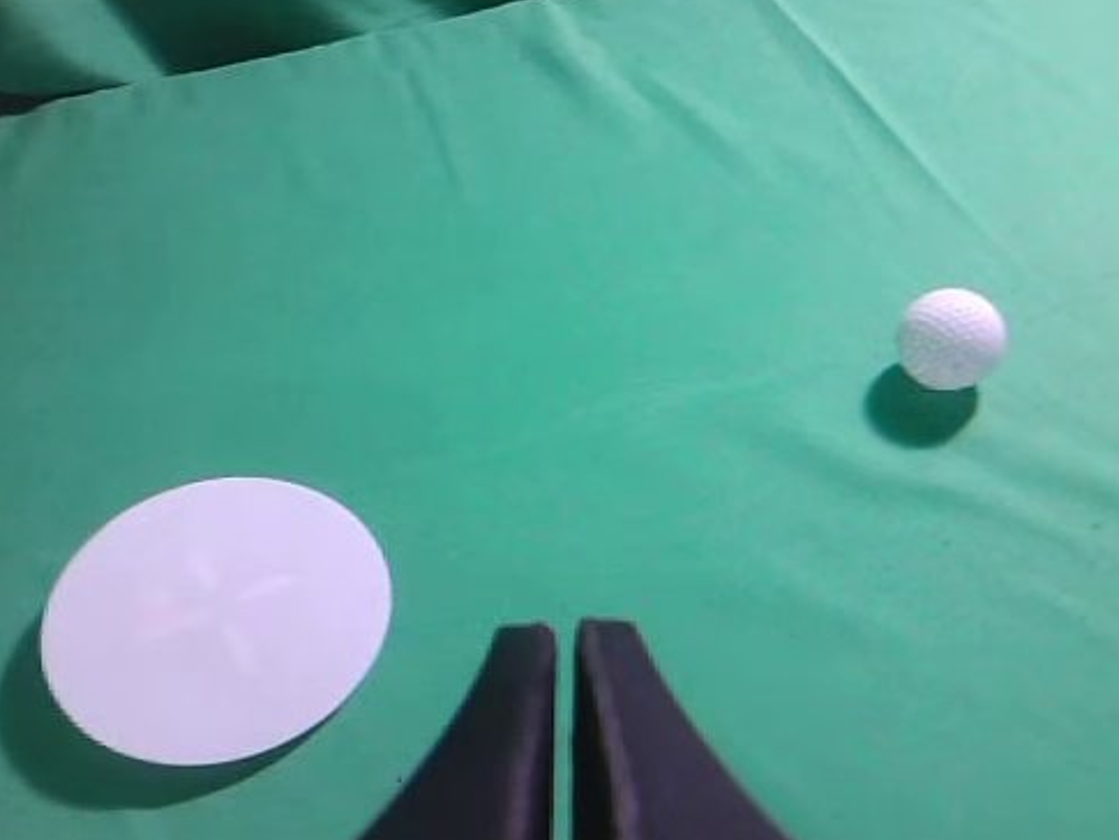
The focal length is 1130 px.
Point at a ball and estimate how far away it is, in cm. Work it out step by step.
Pixel: (951, 335)
Edge pixels: (952, 289), (952, 388)
Span in pixels = 388 - 289 = 99 px
True span ~ 3.8 cm
Depth = focal length * true span / span in pixels = 1130 * 3.8 / 99 = 43.4 cm
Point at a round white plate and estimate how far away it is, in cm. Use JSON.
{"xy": [208, 628], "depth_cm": 39.6}
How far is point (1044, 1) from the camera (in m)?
0.659
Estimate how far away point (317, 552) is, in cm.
41.9
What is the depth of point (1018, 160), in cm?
55.6
